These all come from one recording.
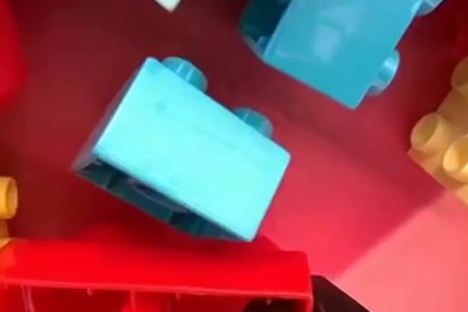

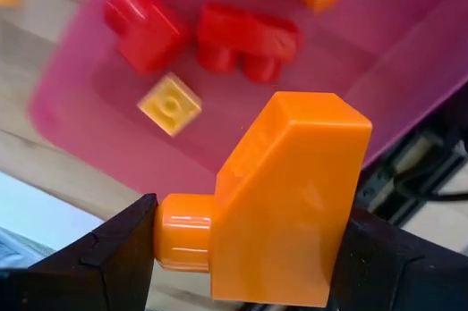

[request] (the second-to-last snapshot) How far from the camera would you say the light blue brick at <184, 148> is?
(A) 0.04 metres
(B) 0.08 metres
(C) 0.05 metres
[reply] B
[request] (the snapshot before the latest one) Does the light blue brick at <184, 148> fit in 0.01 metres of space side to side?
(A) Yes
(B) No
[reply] B
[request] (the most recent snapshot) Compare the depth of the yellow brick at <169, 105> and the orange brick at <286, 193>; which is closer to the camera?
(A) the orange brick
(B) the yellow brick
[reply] A
